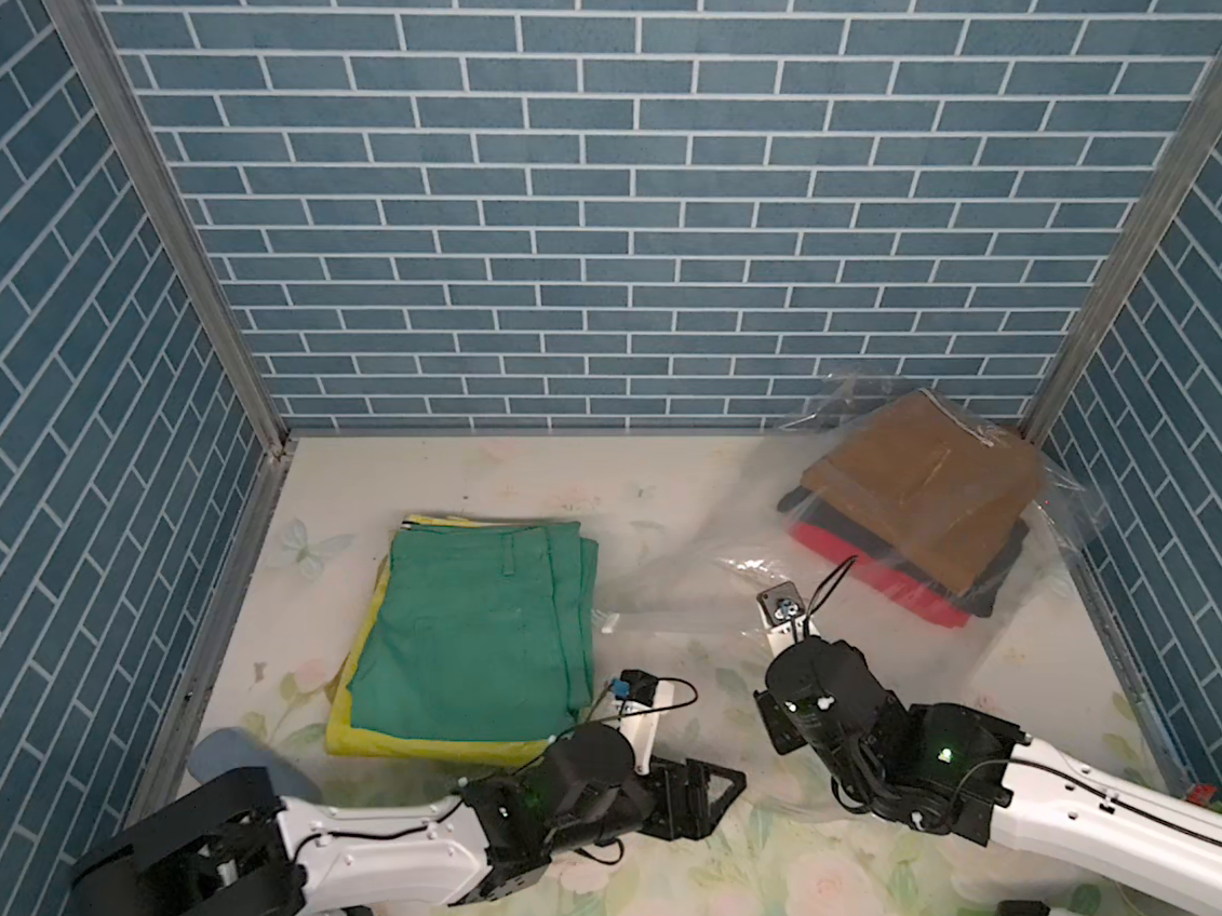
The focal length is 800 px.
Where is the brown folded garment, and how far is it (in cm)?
(920, 475), 107.6 cm
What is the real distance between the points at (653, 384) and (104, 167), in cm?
72.3
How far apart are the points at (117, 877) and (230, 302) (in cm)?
83.4
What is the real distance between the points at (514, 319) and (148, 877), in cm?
81.7
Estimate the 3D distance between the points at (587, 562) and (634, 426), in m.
0.364
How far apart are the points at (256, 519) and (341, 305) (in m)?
0.348
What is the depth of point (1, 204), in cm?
72.3
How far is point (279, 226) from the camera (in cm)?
99.7
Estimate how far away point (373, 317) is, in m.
1.107
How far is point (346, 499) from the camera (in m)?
1.153
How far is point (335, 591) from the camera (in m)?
1.054
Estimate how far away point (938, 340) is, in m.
1.145
